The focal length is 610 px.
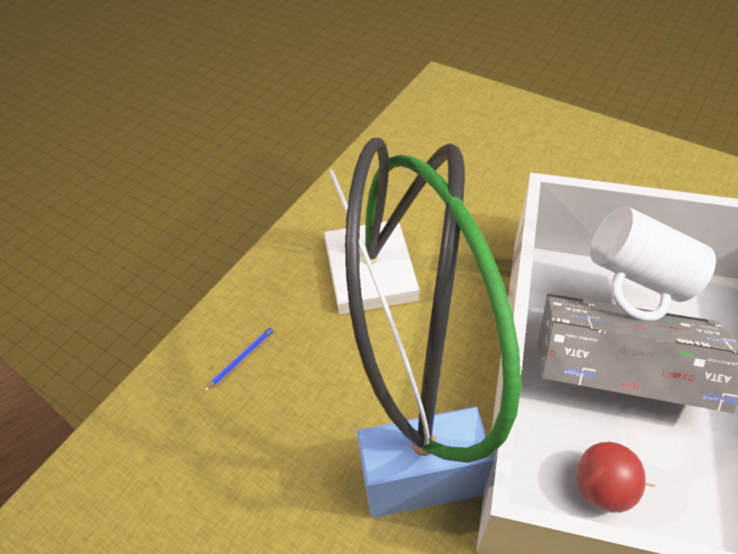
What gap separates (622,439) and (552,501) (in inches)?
4.10

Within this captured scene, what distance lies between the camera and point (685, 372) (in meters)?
0.58

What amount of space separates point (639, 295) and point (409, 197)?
1.034 ft

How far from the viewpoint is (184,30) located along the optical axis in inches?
95.30

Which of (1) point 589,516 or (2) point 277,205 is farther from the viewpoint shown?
(2) point 277,205

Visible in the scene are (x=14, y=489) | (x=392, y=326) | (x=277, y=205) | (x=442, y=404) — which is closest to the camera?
(x=392, y=326)

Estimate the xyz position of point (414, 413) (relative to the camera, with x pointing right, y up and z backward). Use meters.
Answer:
(0.050, -0.149, -0.664)

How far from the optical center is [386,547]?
0.58 metres

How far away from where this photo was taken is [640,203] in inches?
27.39

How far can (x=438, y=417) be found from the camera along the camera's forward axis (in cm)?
55.6

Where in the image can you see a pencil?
[240,357]

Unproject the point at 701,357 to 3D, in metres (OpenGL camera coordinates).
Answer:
(0.316, -0.077, -0.577)

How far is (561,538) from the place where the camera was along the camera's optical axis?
484mm

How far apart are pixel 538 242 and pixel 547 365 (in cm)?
22.2

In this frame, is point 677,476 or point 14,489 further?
point 14,489

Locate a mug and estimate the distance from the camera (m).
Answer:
(650,259), 0.604 m

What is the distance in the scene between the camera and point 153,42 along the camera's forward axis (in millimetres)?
2376

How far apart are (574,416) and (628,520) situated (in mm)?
111

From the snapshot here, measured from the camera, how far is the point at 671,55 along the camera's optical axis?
2.18 meters

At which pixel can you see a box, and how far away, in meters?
(639, 354), 0.589 meters
